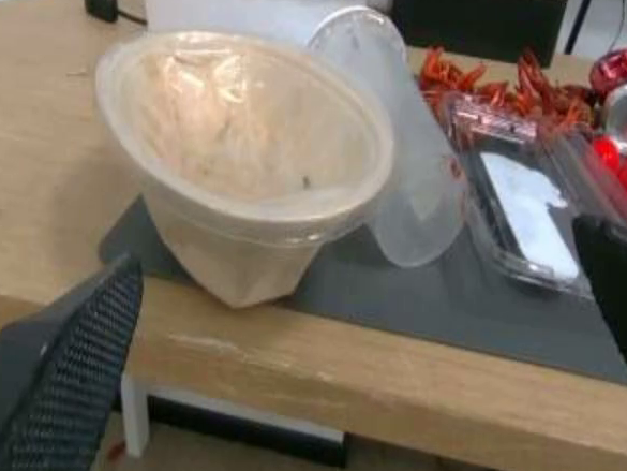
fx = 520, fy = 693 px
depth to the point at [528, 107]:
46.5cm
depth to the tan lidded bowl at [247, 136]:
32.7cm
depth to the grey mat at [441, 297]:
27.3cm
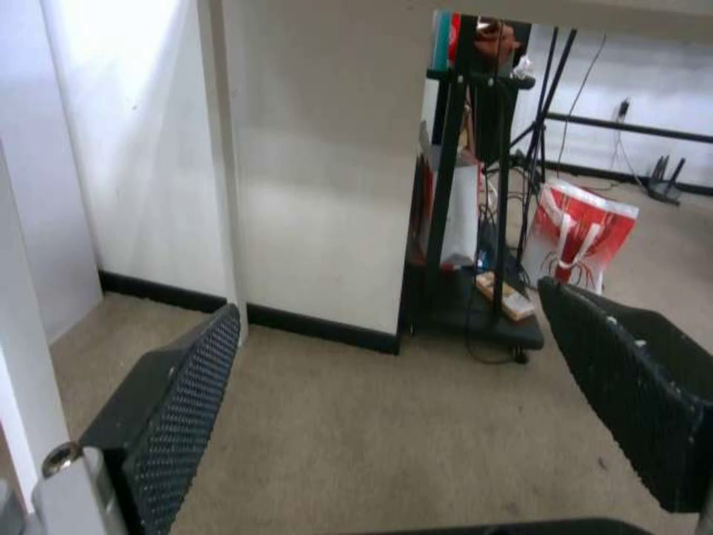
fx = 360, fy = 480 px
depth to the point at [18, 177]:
77.7cm
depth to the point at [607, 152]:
259.6cm
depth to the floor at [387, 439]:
79.8cm
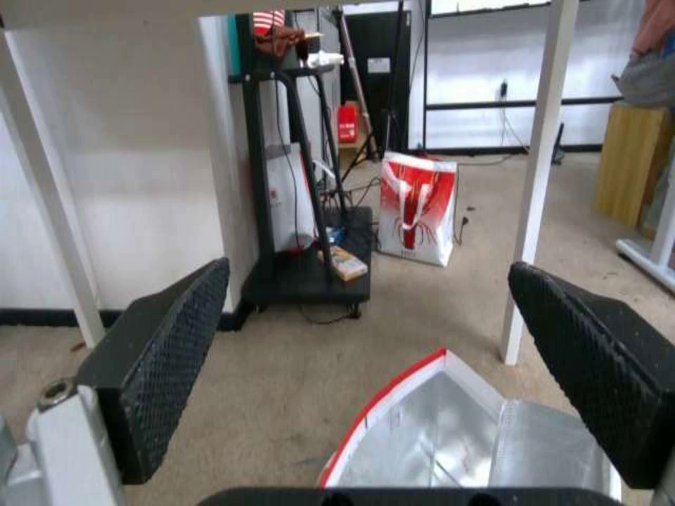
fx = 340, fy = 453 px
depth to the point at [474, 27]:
252.6cm
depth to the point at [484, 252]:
139.4cm
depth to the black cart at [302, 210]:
115.0cm
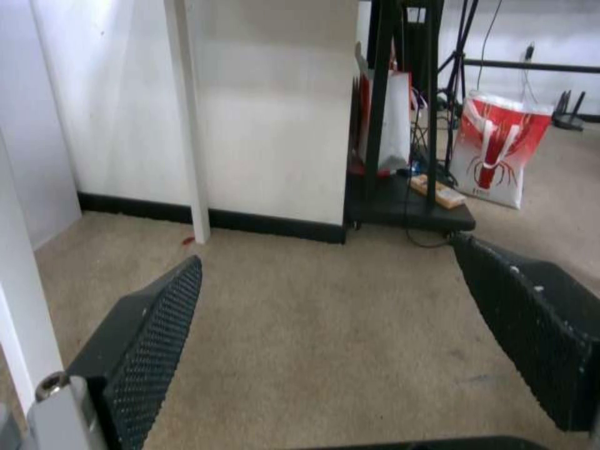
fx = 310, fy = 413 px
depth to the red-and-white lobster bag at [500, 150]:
114.0cm
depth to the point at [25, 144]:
80.0cm
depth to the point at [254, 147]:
87.5cm
